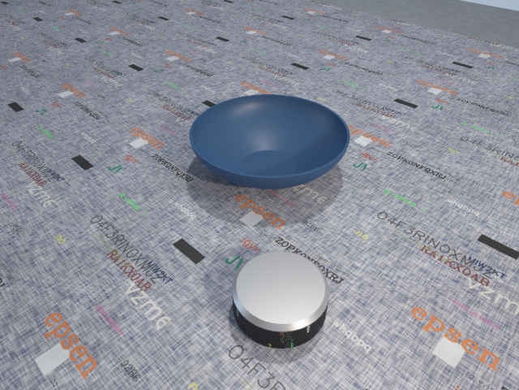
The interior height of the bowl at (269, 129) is 55 mm.
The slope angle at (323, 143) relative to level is 38°.
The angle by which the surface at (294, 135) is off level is 33°.
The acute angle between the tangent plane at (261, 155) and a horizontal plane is 0°.
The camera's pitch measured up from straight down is 50°.
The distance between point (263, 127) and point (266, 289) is 297 mm.
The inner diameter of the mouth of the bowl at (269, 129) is 194 mm.
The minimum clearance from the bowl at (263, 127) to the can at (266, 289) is 83 mm.
